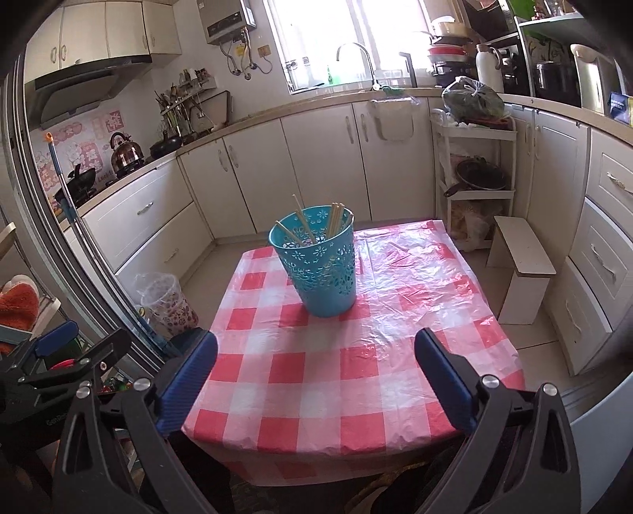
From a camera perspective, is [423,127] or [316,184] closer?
[423,127]

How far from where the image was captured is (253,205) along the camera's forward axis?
1.425 m

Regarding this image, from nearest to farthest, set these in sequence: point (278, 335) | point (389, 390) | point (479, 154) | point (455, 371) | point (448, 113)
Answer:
point (455, 371) → point (389, 390) → point (278, 335) → point (448, 113) → point (479, 154)

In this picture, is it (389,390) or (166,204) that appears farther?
(166,204)

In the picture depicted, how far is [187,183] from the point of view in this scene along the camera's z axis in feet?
4.527

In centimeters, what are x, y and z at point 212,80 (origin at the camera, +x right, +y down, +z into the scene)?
(-79.2, -139.9, 132.9)

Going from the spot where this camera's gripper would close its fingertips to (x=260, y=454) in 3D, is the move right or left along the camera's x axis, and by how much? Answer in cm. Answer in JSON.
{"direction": "left", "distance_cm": 7.6}

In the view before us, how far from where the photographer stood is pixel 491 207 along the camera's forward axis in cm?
90.9

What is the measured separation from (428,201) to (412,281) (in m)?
0.932

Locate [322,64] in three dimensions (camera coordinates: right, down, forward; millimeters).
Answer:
(42, -1386, 1259)

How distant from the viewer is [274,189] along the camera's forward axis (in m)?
1.330

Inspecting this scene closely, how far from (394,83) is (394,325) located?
1611mm

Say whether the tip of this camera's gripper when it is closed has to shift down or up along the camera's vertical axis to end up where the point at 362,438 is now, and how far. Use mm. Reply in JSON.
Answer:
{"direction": "down", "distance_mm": 172}

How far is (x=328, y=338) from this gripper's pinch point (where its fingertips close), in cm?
26.6

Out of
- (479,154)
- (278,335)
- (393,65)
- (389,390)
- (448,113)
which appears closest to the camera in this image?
(389,390)

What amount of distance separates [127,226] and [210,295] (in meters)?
0.609

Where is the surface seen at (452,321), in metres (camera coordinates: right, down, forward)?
(0.215, 0.090, 0.337)

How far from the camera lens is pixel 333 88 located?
134.4cm

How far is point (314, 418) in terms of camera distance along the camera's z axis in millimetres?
272

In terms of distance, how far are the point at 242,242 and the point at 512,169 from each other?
1658 millimetres

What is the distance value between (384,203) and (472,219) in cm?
49.0

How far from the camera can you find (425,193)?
1.158 metres

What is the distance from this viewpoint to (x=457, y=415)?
0.225 ft

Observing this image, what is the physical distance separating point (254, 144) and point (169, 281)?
0.832m

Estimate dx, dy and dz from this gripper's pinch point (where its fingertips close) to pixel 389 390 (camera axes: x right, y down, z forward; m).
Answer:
(0.094, 0.129, 0.151)

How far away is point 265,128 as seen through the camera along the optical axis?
1.106 meters
